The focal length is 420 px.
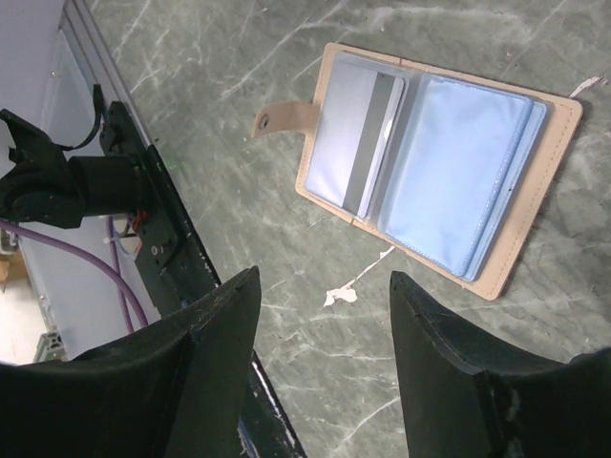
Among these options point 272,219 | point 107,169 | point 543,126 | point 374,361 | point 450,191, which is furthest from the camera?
point 107,169

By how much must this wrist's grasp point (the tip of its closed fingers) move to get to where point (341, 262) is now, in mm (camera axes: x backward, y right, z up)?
(-139, 19, -6)

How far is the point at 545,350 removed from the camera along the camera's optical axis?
198 millimetres

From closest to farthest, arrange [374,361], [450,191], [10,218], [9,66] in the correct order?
[450,191] < [374,361] < [10,218] < [9,66]

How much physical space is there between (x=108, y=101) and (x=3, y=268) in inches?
96.88

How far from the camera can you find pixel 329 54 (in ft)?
0.88

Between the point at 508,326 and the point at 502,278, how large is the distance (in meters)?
0.03

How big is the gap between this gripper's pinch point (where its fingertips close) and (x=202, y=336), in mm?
66

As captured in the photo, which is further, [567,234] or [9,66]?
[9,66]

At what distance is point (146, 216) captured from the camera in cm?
46.4

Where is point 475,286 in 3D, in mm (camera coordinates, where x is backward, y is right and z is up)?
(-214, 91, -31)

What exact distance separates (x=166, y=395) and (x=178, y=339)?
0.02 meters

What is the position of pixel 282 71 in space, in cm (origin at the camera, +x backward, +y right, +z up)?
(-30.7, -1.7, 11.7)

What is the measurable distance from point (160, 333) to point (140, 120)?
43.3 centimetres

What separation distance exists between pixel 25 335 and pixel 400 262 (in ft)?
8.91

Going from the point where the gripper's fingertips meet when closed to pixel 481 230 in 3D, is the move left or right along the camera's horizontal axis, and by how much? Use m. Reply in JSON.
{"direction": "right", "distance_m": 0.083}

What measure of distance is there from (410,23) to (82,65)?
492mm

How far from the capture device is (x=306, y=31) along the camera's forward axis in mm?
285

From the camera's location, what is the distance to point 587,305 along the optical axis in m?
0.18

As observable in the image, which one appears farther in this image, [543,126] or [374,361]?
[374,361]

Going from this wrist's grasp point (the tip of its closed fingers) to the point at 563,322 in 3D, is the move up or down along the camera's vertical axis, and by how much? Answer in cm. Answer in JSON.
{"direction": "down", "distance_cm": 2.8}

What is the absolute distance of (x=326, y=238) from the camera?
29.6 cm

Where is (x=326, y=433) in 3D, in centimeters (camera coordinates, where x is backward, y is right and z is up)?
(-32.0, 1.6, -15.8)

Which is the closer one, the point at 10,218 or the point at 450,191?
the point at 450,191

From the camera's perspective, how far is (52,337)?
2.582 ft

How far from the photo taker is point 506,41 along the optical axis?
0.20 metres

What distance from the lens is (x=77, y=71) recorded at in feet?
1.88
